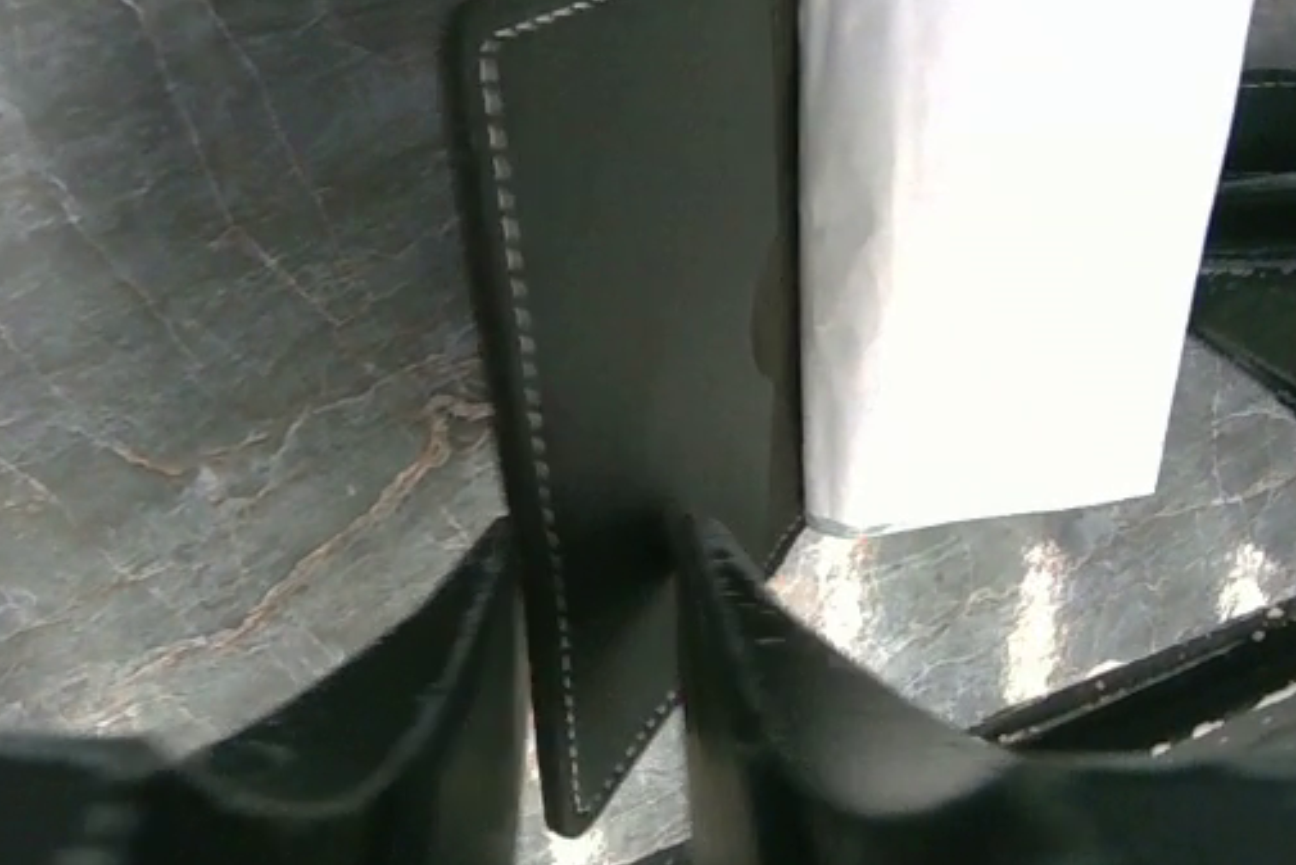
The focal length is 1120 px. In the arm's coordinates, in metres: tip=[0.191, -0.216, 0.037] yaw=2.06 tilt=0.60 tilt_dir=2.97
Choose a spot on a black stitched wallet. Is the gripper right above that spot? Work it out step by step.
Black stitched wallet: at (619, 60)
Spot straight below the gripper: (603, 542)
Error right in the image ≈ -0.002 m
Error up in the image ≈ 0.063 m
Image right, in the arm's axes = (cos(yaw), sin(yaw)) = (cos(2.06), sin(2.06)) = (-0.470, 0.883)
Image up, in the arm's axes = (-sin(yaw), cos(yaw)) = (-0.883, -0.470)
Move = error right × image right + error up × image up = -0.002 × (-0.470, 0.883) + 0.063 × (-0.883, -0.470) = (-0.055, -0.031) m
Target = tip + move = (0.191, -0.216) + (-0.055, -0.031) = (0.136, -0.247) m
Distance to move = √((-0.055)² + (-0.031)²) = 0.063 m
Lined up (within 0.02 m)? 0.063 ≥ 0.02, so no
